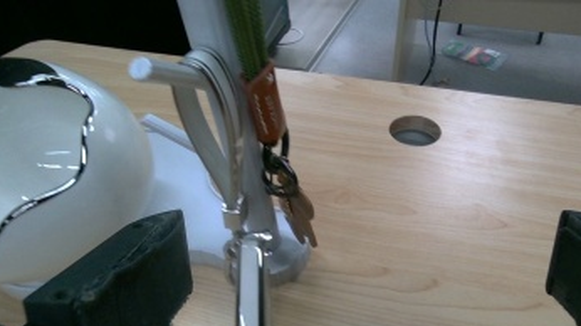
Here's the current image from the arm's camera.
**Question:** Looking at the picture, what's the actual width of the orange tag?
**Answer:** 0.6 inches

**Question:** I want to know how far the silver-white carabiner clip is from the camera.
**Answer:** 7.1 inches

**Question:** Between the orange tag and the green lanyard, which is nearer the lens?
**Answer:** the green lanyard

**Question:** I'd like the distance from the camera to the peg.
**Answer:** 4.5 inches

